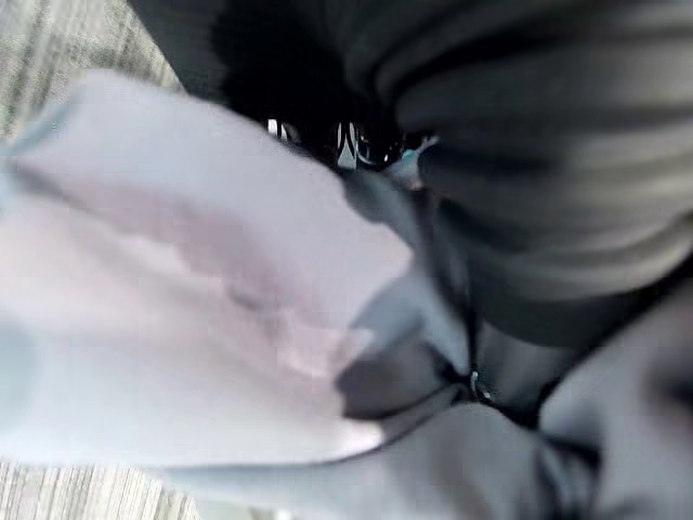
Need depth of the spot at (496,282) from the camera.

6.7 centimetres

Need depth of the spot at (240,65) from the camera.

7.0 centimetres

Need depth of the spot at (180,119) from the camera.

7.6 centimetres

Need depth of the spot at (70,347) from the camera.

6.6 centimetres

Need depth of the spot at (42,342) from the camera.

6.4 centimetres

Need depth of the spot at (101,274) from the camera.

7.1 centimetres

